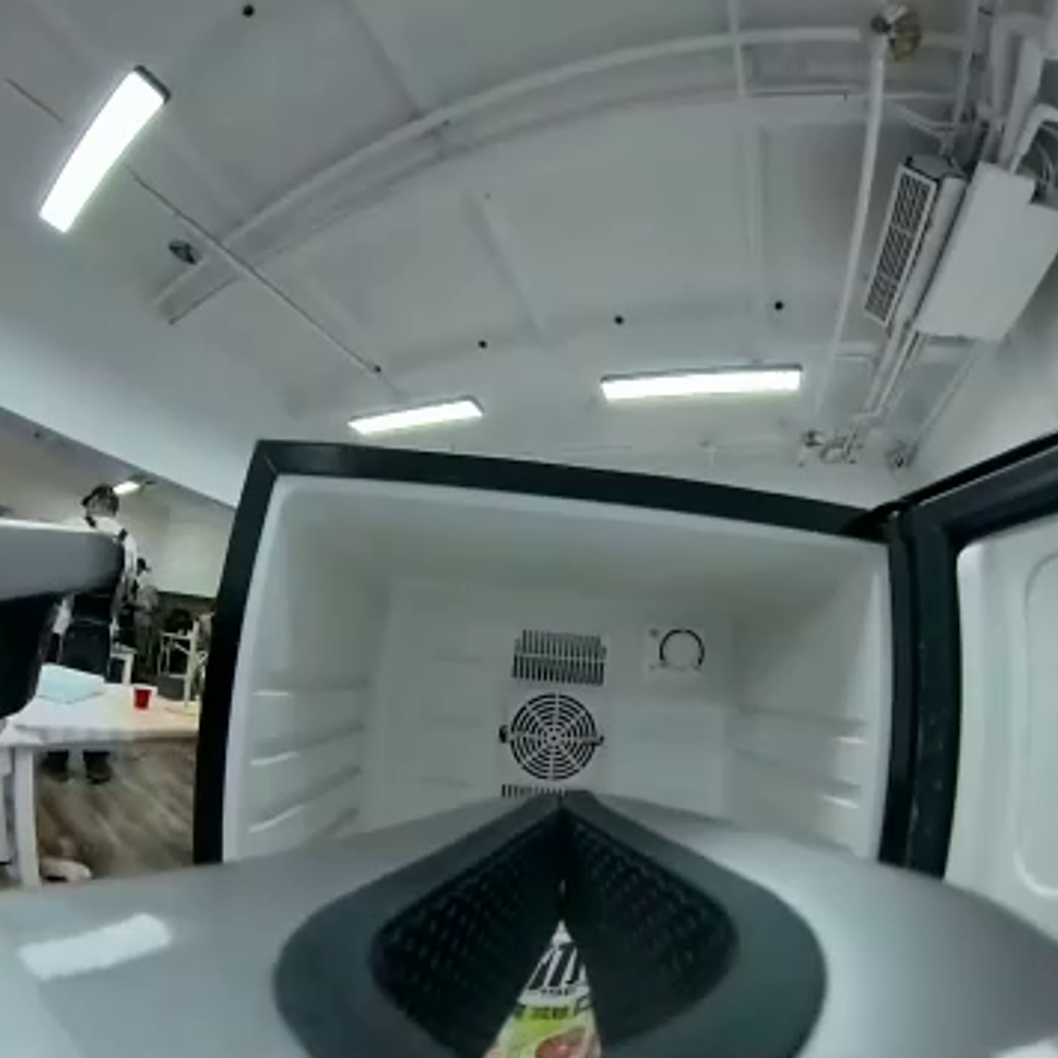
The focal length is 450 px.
**Question:** Compared to 0.2 m, is the round fan grille wider?
**Answer:** Nope.

